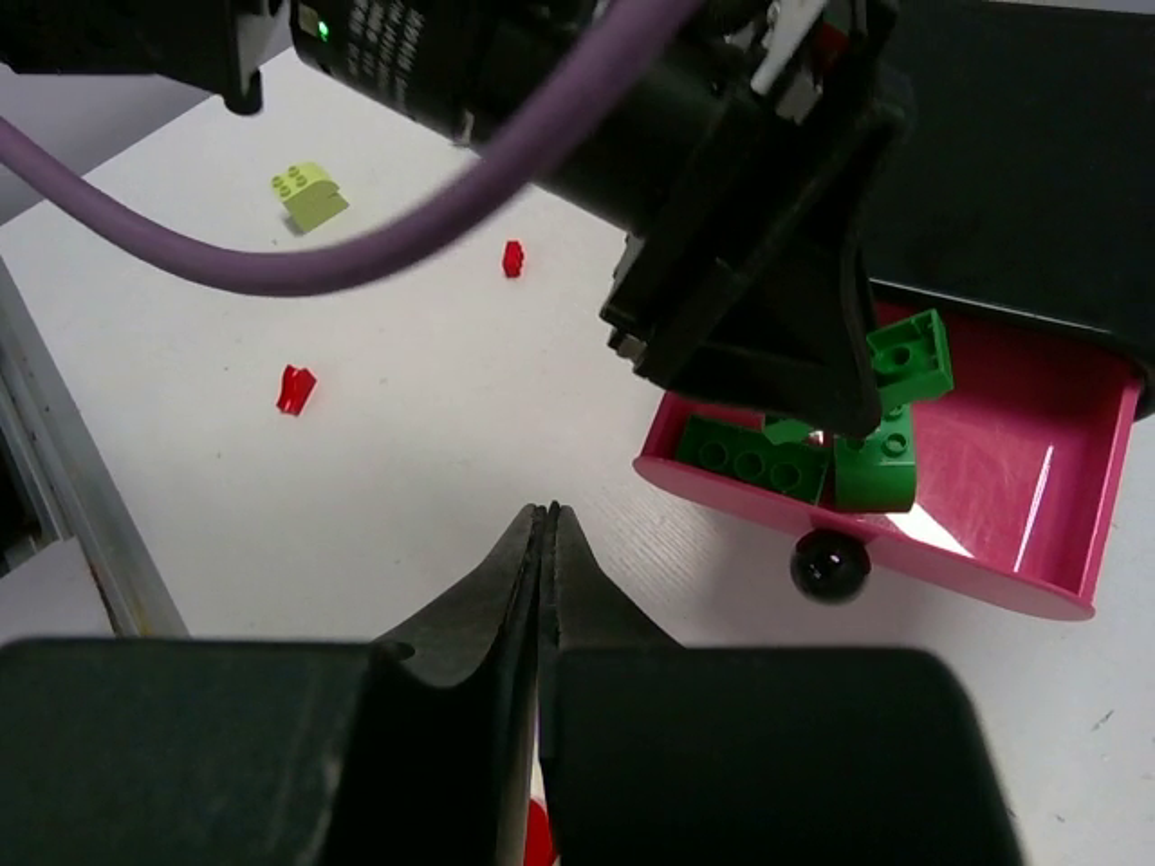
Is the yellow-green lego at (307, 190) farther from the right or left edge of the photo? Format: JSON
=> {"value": "right"}
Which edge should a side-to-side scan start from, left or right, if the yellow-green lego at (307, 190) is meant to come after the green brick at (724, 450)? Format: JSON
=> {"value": "right"}
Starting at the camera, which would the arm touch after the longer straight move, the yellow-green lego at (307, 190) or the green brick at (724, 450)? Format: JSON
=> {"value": "the yellow-green lego"}
